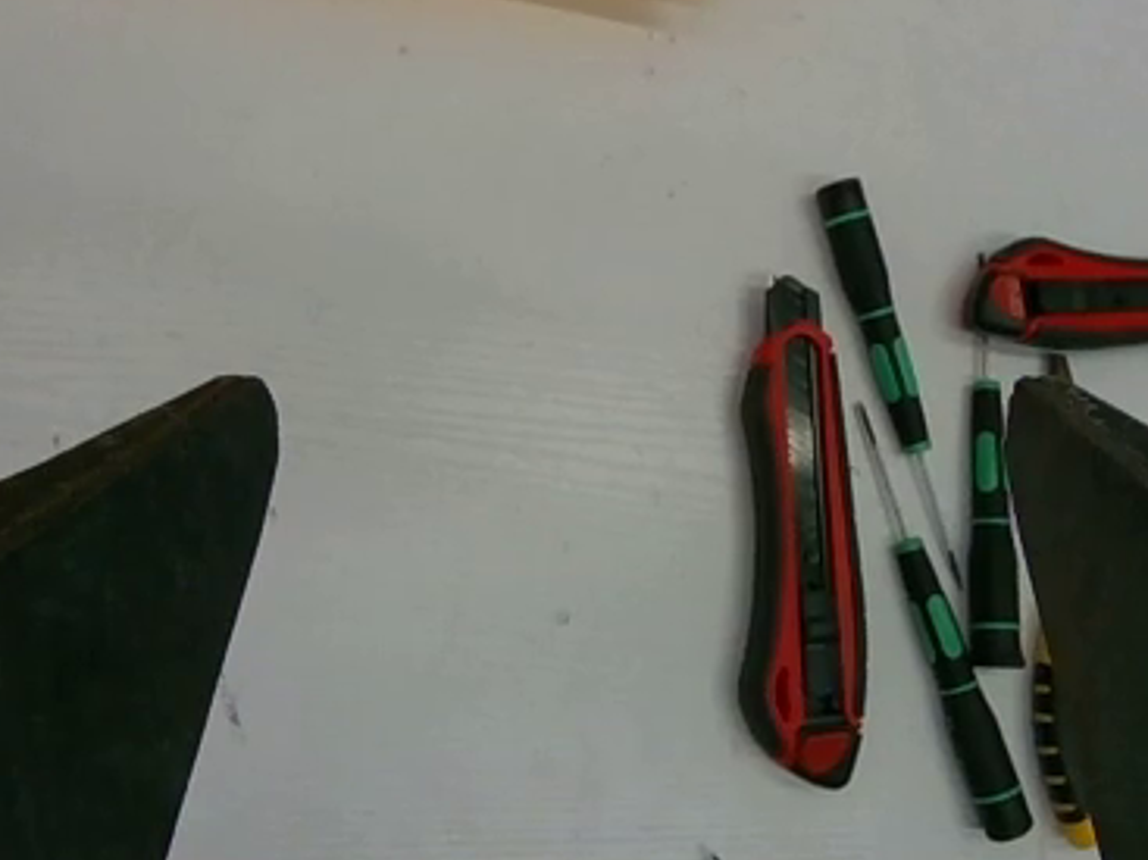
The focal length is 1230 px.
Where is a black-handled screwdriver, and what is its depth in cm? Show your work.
Location: (971, 720)
Endpoints: (858, 405), (1012, 838)
Size in pixels = sqrt((1012 - 858)^2 + (838 - 405)^2) = 460 px
Actual size ≈ 14.5 cm
Distance = focal length * actual size / size in pixels = 1230 * 14.5 / 460 = 38.8 cm
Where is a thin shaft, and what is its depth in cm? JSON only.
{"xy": [868, 423], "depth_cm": 41.7}
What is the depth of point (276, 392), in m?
0.358
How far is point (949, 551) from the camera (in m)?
0.415
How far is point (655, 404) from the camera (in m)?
0.395
